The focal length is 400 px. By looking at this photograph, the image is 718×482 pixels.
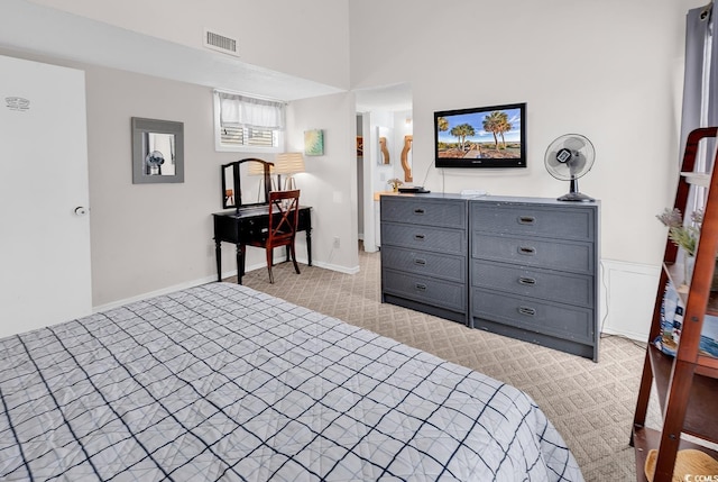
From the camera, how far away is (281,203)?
477 centimetres

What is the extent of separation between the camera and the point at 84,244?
3357mm

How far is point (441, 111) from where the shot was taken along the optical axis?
390 centimetres

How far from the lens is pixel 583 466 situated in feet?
5.90

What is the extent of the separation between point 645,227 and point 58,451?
360cm

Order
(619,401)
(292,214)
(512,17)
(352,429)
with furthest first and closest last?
(292,214) > (512,17) > (619,401) > (352,429)

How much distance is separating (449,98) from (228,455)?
3.70m

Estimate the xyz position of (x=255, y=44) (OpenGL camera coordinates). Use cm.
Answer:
(-97, 184, -373)

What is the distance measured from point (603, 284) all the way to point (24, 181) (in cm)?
454

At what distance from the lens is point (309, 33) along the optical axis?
4270mm

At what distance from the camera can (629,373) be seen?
261cm

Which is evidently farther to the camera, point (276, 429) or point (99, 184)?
point (99, 184)

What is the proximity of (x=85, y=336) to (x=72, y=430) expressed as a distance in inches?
28.6

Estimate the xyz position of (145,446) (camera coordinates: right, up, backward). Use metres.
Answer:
(-0.54, -0.52, -1.01)

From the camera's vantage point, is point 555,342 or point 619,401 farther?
point 555,342

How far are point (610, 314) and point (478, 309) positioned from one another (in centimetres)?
104

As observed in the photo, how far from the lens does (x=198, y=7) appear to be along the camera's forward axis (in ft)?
10.8

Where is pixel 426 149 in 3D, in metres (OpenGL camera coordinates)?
(0.70, 0.94, -4.13)

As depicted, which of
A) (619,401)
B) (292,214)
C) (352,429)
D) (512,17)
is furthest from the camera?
(292,214)

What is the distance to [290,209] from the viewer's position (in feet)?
15.9

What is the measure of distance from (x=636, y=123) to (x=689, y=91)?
407 millimetres

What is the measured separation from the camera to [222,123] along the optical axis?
187 inches

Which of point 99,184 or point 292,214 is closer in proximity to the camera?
point 99,184
